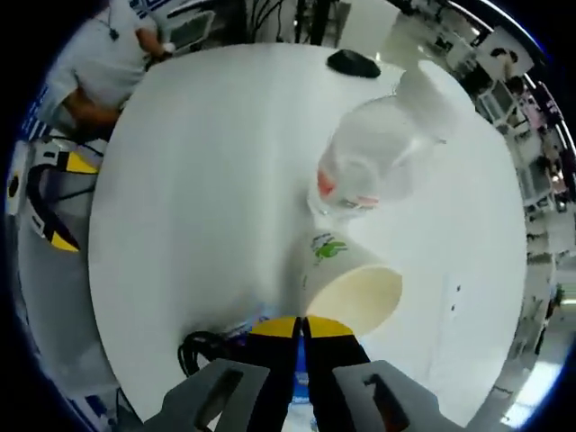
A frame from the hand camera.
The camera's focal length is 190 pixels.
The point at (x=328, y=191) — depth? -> 12 cm
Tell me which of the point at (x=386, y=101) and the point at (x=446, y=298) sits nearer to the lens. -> the point at (x=386, y=101)
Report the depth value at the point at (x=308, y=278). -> 12 cm
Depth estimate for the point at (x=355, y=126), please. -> 9 cm
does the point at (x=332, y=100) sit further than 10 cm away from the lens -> yes
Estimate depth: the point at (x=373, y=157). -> 8 cm
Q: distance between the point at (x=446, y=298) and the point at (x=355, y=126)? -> 29 cm
